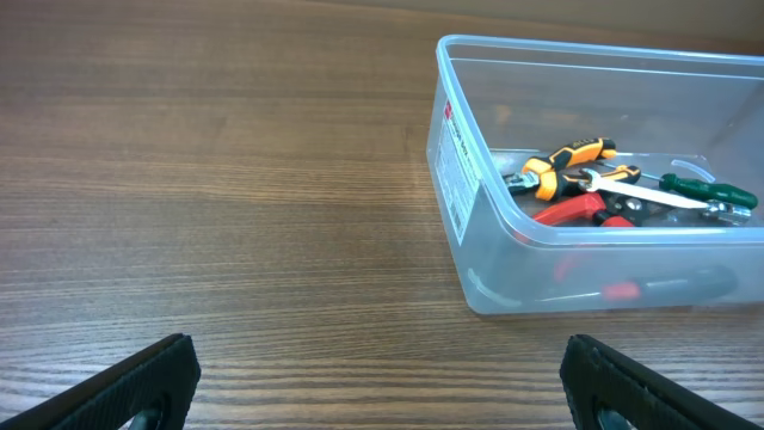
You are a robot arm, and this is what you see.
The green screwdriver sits 36 centimetres from the gripper's fingertips.
